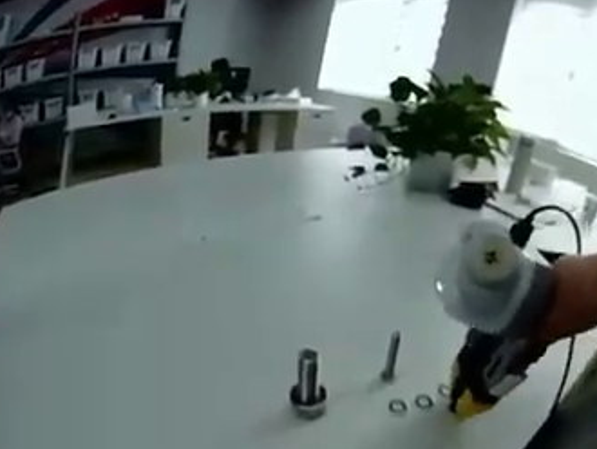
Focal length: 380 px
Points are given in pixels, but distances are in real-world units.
What's the as-the-crow-flies distance from the spot at <389, 408> to the spot at <266, 78>? 588.5 centimeters
Could you estimate how far the spot at <113, 305> is from the camera? 49.5 centimeters
What's the depth to the spot at <389, 408>? 33.7 centimeters
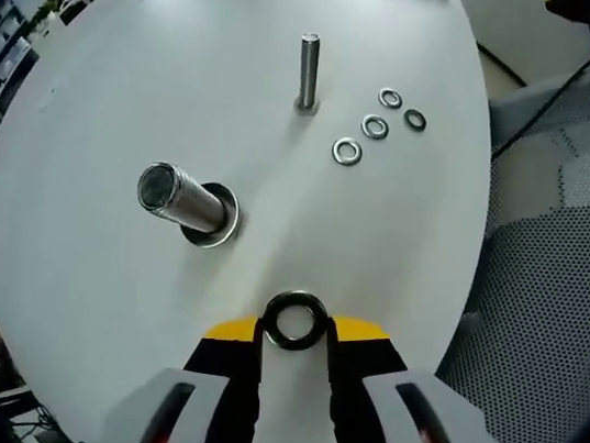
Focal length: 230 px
What's the as-the-crow-flies distance from the spot at <269, 390> to the spot at <203, 144>? 17.0 centimeters
Could you estimate how far the spot at <179, 236> is from the camera? 13.5 centimeters
What's the depth to the spot at <203, 144>? 14.6 centimeters
